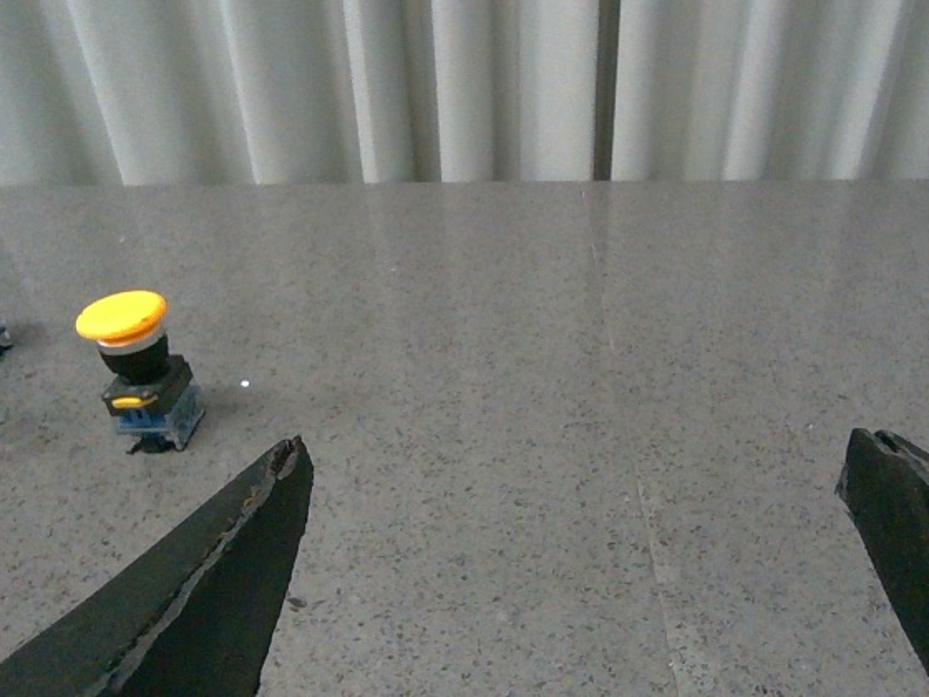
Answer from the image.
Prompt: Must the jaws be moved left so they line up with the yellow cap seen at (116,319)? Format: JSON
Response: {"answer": true}

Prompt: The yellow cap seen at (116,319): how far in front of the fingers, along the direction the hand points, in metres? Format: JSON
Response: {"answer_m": 0.187}

